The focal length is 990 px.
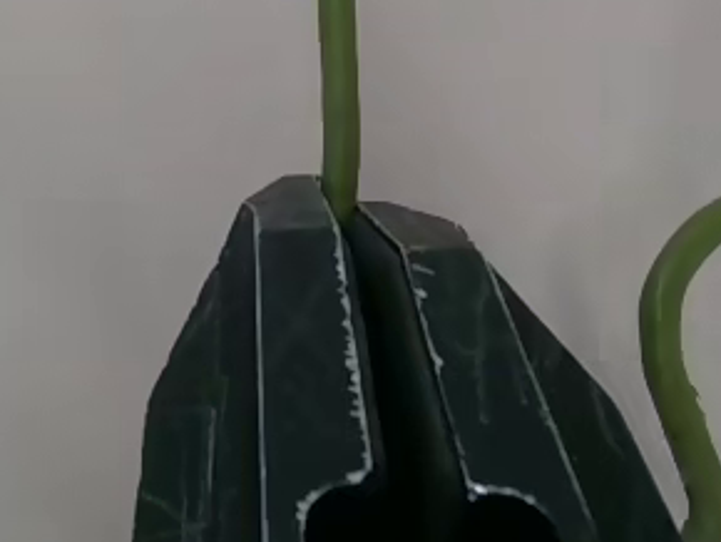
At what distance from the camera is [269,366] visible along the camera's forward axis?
0.217ft

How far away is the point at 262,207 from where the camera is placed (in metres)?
0.08

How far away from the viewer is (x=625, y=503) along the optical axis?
63 mm

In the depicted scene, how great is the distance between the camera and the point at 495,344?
0.07m

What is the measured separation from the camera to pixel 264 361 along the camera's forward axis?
0.07m

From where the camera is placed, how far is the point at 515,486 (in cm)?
6.1

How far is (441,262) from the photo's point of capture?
0.07 meters

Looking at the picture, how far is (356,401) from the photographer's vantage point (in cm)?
6.5

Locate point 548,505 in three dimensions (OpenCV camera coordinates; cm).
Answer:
(1.1, 1.4, 6.1)

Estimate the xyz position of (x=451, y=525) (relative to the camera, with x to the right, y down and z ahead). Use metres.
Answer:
(0.005, 0.015, 0.063)

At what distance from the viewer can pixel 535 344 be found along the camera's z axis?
7.0 centimetres
